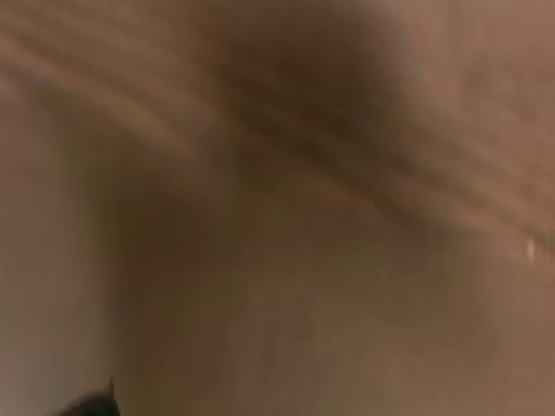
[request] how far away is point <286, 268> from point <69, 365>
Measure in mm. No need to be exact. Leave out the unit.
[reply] 74
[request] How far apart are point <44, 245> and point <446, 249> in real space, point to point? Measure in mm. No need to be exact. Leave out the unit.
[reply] 139
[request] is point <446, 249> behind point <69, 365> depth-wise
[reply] yes
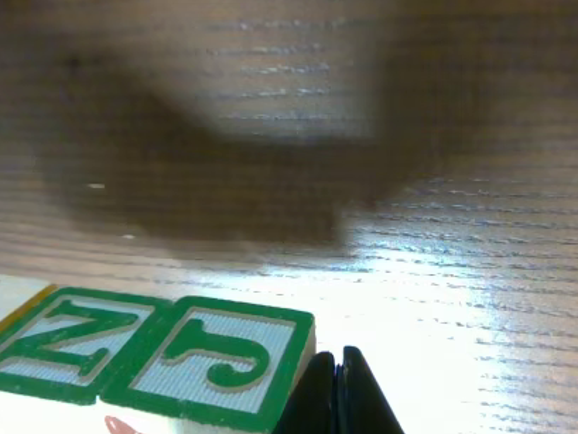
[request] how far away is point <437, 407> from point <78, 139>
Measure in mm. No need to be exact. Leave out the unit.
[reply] 133
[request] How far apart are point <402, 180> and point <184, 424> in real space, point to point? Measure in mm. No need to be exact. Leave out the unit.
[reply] 77
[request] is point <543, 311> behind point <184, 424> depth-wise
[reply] yes
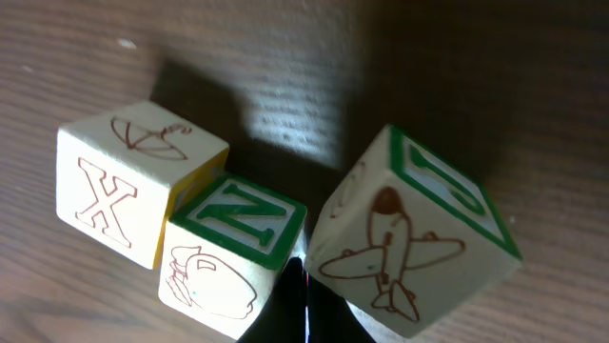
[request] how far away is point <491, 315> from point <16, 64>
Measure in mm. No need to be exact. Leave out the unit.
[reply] 174
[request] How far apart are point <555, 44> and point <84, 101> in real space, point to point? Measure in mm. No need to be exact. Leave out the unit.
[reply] 131
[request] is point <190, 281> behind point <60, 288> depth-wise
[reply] no
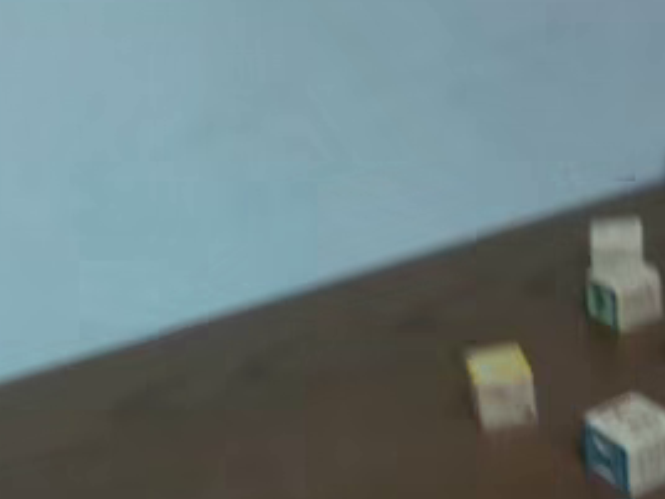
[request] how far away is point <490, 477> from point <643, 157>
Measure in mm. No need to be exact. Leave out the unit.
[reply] 375
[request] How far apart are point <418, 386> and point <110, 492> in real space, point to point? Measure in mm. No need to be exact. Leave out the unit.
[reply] 199
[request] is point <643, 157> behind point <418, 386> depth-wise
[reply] yes
